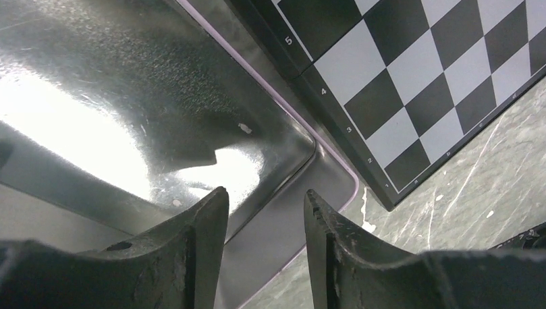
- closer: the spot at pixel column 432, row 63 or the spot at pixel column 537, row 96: the spot at pixel column 432, row 63
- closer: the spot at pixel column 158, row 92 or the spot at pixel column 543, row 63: the spot at pixel column 158, row 92
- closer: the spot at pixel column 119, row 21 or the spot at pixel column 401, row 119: the spot at pixel column 119, row 21
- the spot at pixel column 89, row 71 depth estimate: 124 millimetres
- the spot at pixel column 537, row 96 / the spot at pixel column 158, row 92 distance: 309 millimetres
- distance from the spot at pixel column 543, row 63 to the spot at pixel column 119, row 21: 272 millimetres
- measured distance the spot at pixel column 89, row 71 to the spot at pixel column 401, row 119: 170 millimetres
